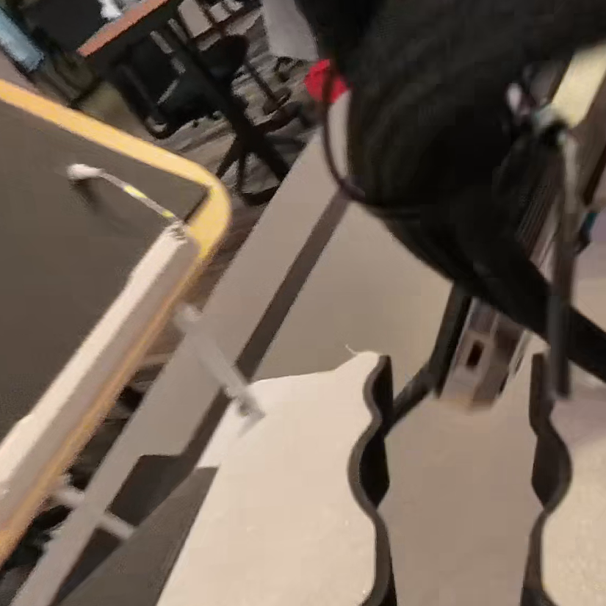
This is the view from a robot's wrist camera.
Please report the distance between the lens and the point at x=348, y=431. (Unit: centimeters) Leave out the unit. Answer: 9.9
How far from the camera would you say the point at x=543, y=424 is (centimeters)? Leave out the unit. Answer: 9.5
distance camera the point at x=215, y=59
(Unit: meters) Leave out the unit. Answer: 3.090
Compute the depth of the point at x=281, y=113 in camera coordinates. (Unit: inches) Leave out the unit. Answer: 151.2
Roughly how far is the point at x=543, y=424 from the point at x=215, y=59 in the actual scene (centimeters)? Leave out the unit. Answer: 319.8
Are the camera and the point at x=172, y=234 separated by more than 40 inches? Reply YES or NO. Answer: NO.
